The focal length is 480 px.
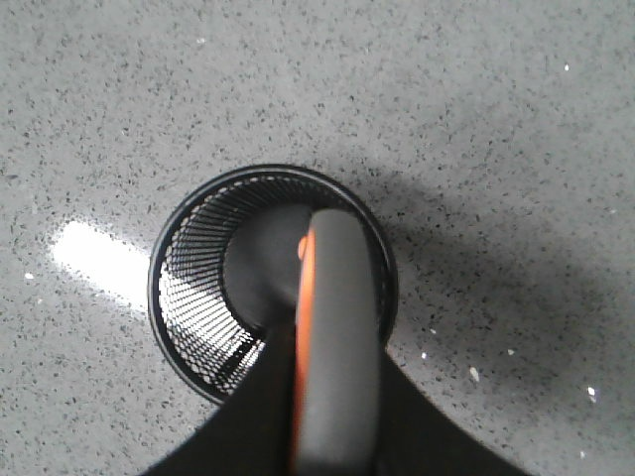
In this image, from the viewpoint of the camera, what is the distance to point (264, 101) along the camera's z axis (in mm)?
275

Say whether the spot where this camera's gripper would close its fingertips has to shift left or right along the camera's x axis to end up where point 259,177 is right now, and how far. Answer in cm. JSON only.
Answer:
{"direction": "left", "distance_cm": 2.3}

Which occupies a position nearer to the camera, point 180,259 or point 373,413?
point 373,413

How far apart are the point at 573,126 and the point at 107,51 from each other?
26.5 cm

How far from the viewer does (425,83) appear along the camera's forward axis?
27.4cm

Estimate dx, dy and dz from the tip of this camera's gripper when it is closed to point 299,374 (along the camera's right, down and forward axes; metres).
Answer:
(-0.004, -0.007, -0.034)

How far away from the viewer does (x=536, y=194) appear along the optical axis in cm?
26.8

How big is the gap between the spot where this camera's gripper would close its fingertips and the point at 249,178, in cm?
8.3

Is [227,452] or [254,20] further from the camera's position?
[254,20]

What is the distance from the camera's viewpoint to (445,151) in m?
0.27

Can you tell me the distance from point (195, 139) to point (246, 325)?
4.27 inches

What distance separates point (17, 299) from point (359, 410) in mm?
266

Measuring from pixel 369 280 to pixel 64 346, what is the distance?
0.24 meters

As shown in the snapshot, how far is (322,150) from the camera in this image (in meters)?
0.27

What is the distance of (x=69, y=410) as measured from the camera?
267 millimetres

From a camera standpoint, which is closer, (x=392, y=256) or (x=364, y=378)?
(x=364, y=378)

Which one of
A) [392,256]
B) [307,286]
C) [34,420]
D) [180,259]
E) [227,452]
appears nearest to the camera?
[227,452]

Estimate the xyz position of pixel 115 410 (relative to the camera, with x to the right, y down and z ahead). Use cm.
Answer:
(-11.2, 9.9, 26.7)

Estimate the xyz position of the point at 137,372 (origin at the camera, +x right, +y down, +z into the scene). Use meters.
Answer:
(-0.101, 0.079, 0.268)

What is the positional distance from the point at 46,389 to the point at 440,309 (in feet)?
0.72

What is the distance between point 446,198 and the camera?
0.885ft

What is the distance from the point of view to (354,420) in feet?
0.23

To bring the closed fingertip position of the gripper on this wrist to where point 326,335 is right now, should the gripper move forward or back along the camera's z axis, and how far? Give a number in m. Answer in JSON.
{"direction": "back", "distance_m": 0.042}

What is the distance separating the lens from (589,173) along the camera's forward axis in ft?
0.88

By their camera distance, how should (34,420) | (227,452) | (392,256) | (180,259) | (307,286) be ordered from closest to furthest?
(227,452), (307,286), (392,256), (180,259), (34,420)

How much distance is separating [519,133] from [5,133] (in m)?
0.29

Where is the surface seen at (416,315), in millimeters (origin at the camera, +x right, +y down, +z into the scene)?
(52, 48, 266)
